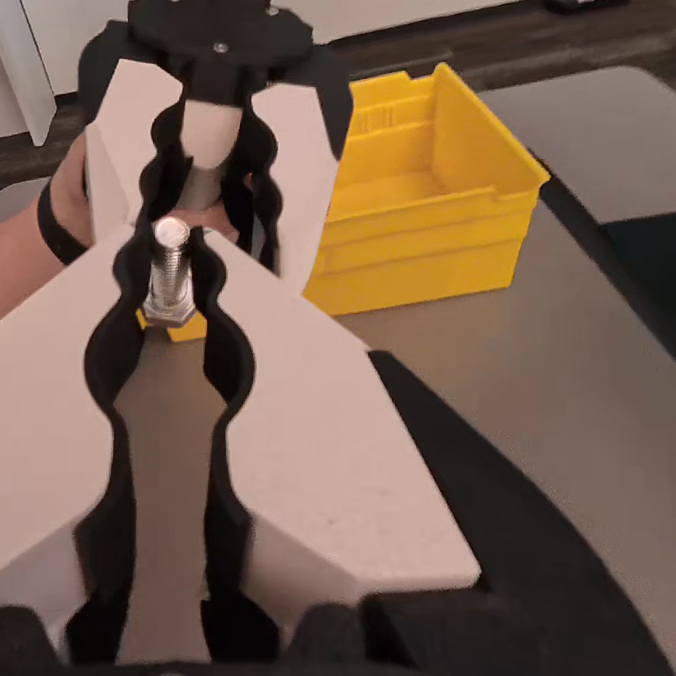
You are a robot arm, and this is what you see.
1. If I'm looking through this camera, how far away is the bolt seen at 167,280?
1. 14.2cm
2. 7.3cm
1
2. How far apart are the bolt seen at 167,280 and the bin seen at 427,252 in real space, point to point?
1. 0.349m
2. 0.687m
1
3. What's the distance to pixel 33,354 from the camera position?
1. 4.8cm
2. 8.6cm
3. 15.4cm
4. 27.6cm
2
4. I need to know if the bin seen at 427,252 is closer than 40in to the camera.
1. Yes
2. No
1
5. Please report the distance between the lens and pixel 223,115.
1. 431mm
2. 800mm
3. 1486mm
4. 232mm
4
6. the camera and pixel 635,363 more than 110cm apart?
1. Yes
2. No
2
